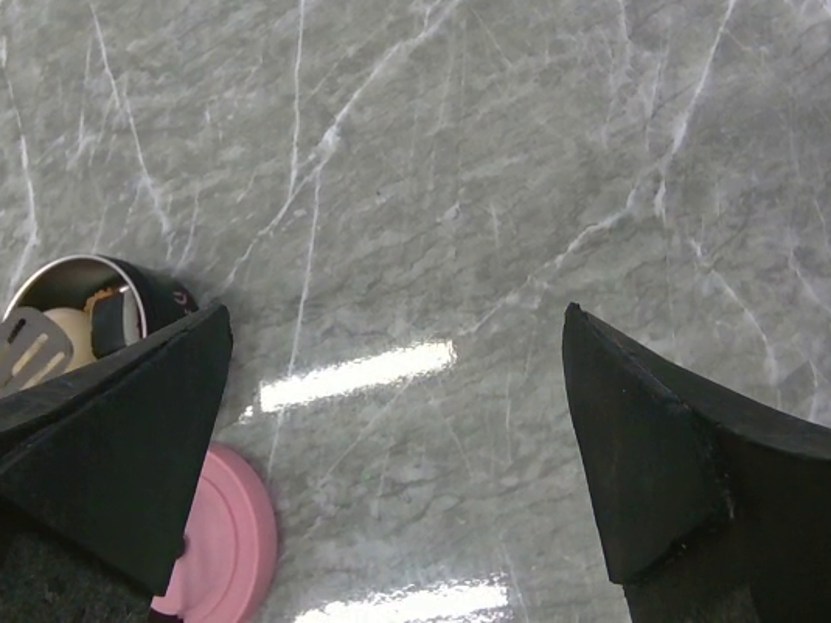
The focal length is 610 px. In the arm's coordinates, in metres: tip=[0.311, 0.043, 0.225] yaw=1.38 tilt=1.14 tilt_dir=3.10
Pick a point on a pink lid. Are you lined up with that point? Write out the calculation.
Pink lid: at (221, 577)
Where the gripper would land if lowered vertically: (531, 363)
Offset right in the picture ~ -0.184 m
Offset up in the picture ~ -0.123 m
Picture right, in the arm's axes = (cos(yaw), sin(yaw)) = (cos(1.38), sin(1.38)) = (0.190, 0.982)
Picture up, in the arm's axes = (-sin(yaw), cos(yaw)) = (-0.982, 0.190)
Move = offset right * picture right + offset up * picture up = -0.184 * (0.190, 0.982) + (-0.123) * (-0.982, 0.190) = (0.086, -0.204) m
Goal = tip + move = (0.311, 0.043) + (0.086, -0.204) = (0.397, -0.161) m
Length of the move = sqrt(0.086**2 + (-0.204)**2) = 0.221 m
Lined up (within 0.02 m)? 0.221 >= 0.02, so no
